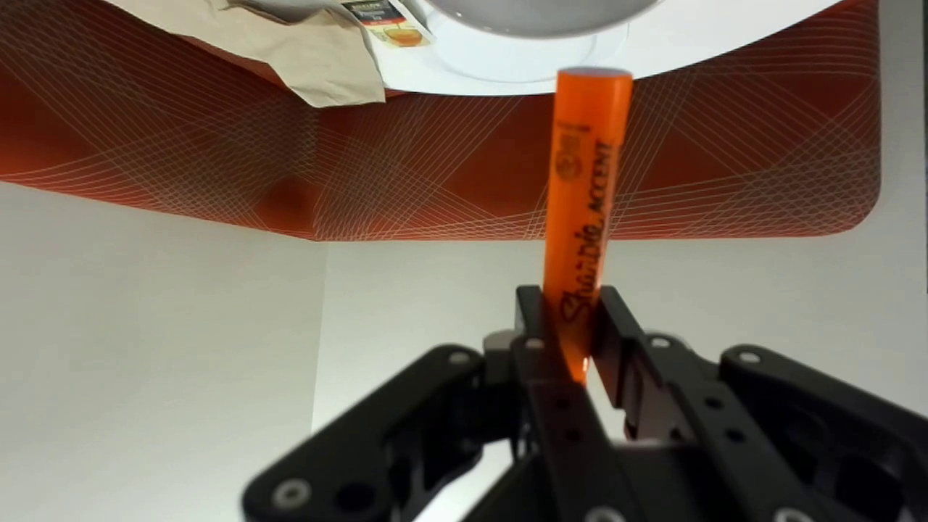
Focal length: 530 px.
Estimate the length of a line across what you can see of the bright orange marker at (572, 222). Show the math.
Actual size ≈ 1.7 cm
Edges: (547, 219), (608, 227)
Size in pixels = √((608 − 547)² + (227 − 219)²) = 62 px
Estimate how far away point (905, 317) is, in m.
1.03
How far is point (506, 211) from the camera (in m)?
1.24
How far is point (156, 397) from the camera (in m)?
1.33
